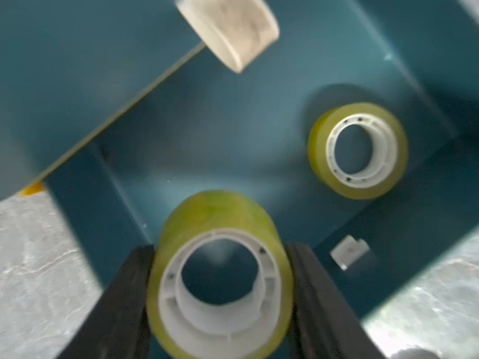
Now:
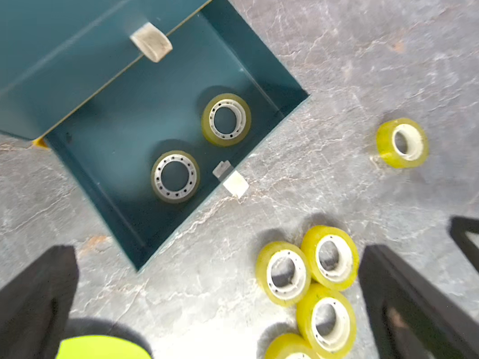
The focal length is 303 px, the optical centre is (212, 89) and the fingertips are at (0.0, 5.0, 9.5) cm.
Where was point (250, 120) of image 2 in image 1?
[405, 155]
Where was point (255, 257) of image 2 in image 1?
out of view
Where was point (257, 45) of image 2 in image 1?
[446, 14]
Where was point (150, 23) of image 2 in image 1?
out of view
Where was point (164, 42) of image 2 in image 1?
[260, 20]
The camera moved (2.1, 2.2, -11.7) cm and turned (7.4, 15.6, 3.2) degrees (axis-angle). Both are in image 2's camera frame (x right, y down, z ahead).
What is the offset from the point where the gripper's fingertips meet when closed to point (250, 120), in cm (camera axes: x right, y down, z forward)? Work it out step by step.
Same point in image 1: (405, 155)
Lens distortion: small
Corrected for the turn = (405, 155) rotated by (-7.4, -15.6, -3.2) degrees = (312, 179)
Disparity in x = 312 − 250 = 62 px
Pixels from centre = 312 − 212 = 100 px
Depth = (focal length × move right − pixels from centre × move ahead) ÷ disparity = (303 × 2.1 − 100 × (-11.7)) ÷ 62 = (636.3 − (-1170)) ÷ 62 = 1806.3 ÷ 62 = 29.1 cm
Right of the camera ≈ 3.6 cm
Down from the camera ≈ 2.7 cm
From the fingertips = (right, down, depth) − fingertips = (3.6, 2.7, 29.1) − (0.0, 5.0, 9.5) = (3.6, -2.3, 19.6) cm
If I closed now, would that point be between the fingertips? no
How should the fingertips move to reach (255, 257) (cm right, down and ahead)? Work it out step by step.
Same point in image 1: out of view, so can't triangulate
Depth ≈ 27.7 cm
Right of the camera ≈ 3.9 cm
Down from the camera ≈ 14.3 cm
From the fingertips = (right, down, depth) − fingertips = (3.9, 14.3, 27.7) − (0.0, 5.0, 9.5) = (3.9, 9.3, 18.2) cm
If I closed now, would that point be between the fingertips? no
